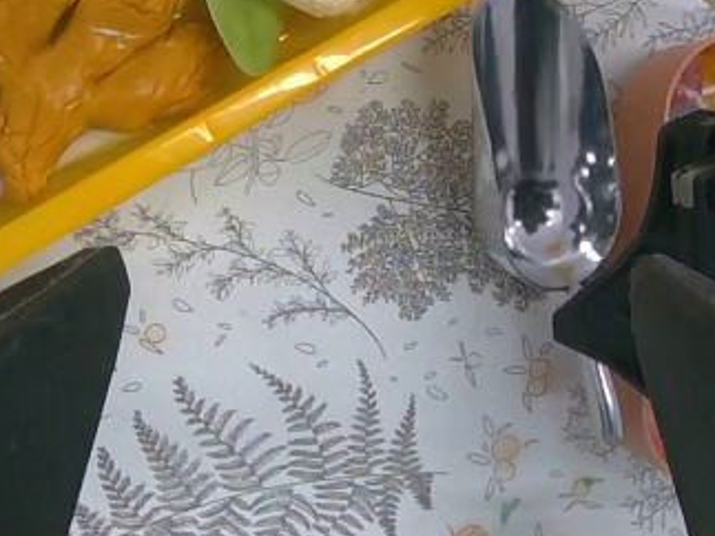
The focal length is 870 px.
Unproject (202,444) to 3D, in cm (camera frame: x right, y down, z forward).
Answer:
(-5.9, 6.7, 34.4)

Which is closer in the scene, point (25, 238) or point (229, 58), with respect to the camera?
point (25, 238)

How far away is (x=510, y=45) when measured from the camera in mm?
308

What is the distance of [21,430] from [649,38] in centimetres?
34.1

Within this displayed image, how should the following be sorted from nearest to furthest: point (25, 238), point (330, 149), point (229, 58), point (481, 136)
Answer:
point (25, 238) < point (229, 58) < point (481, 136) < point (330, 149)

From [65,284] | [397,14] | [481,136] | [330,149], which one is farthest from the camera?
[330,149]

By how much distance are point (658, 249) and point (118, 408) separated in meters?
0.20

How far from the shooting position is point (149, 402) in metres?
0.34

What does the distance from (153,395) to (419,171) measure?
136 millimetres

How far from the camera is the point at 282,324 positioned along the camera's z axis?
0.35 meters

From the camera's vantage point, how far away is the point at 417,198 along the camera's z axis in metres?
0.36

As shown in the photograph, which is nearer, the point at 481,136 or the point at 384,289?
the point at 481,136

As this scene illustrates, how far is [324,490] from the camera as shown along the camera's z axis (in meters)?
0.36

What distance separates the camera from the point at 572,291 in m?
0.38

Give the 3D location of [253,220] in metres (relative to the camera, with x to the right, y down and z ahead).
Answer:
(-0.040, -0.019, 0.340)

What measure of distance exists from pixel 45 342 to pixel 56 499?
0.02m

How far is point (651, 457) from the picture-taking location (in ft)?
1.19

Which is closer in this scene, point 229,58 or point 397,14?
point 397,14

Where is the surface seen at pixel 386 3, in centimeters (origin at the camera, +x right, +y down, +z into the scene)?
(1.0, -9.1, 29.1)

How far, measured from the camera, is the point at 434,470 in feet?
1.22

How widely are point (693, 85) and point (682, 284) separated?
0.862ft

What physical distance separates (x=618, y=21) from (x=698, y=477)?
0.972 feet

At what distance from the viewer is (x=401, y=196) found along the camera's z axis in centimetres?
35.5
